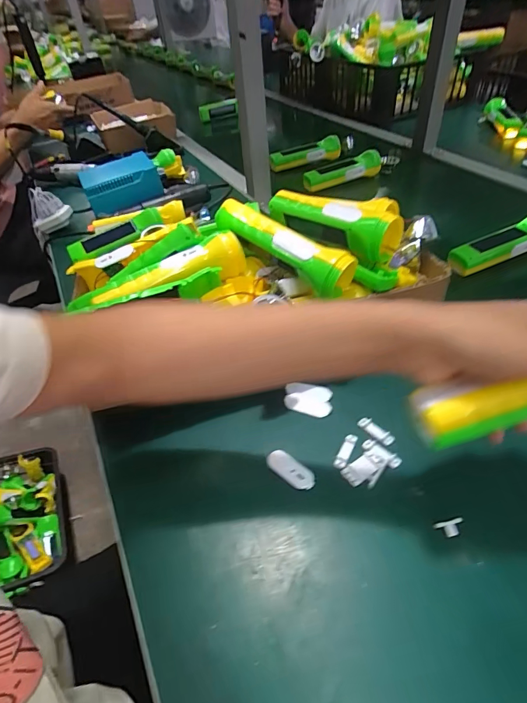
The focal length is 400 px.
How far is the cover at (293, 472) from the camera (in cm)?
37.8
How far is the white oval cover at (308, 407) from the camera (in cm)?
43.1
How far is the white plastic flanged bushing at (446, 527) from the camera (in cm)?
32.6
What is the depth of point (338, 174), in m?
0.86
